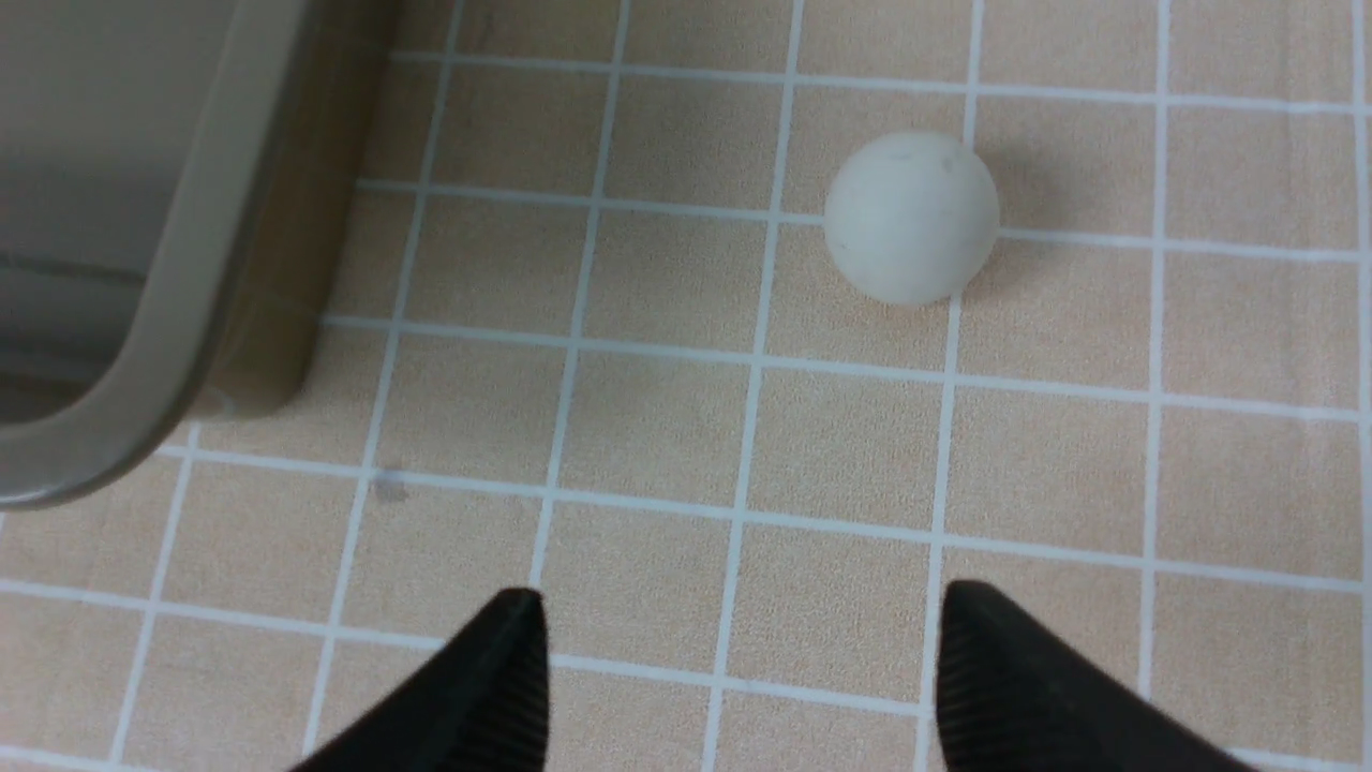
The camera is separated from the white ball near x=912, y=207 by 8 inches.
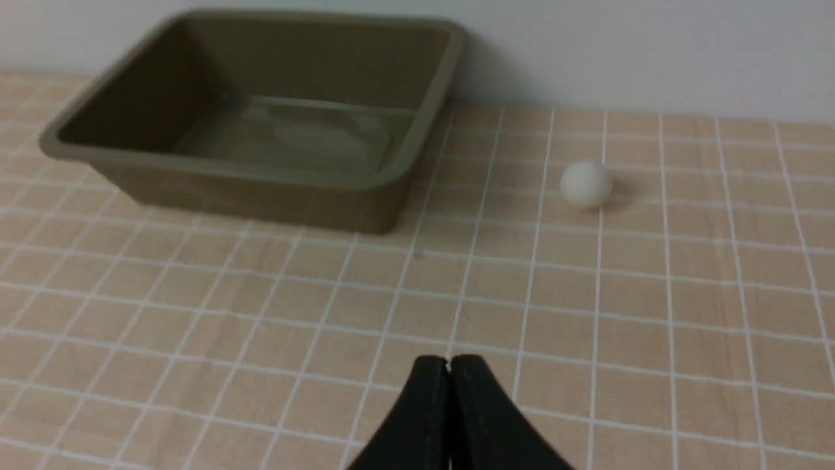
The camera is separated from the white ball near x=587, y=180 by 18 inches.
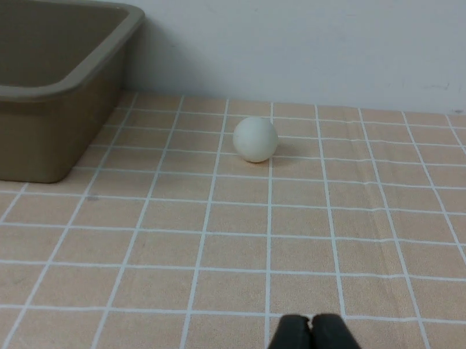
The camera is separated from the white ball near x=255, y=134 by 18 inches.
